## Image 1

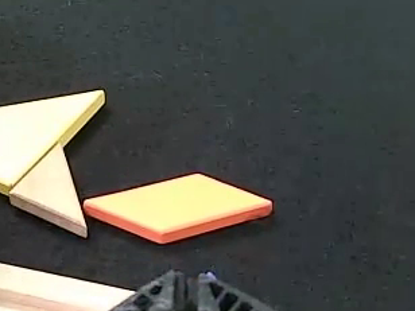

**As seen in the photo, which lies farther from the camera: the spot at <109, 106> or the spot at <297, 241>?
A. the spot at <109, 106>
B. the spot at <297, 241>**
A

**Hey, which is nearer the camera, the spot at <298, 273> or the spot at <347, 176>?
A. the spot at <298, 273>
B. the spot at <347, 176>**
A

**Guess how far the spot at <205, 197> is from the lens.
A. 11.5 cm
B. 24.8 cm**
B

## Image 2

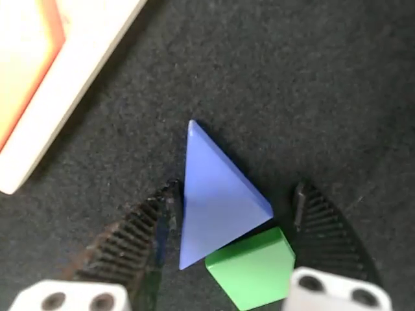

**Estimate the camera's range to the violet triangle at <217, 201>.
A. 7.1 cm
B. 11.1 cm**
B

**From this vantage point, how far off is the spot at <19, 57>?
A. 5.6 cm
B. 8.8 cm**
B

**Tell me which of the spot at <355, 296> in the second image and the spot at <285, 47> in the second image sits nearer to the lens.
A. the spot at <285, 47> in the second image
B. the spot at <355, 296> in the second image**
B

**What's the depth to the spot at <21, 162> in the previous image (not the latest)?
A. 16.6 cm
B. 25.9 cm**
B

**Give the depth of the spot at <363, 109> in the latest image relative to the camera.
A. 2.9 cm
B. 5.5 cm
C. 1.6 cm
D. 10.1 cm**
D

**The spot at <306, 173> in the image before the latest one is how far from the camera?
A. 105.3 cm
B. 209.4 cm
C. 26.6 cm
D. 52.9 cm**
C

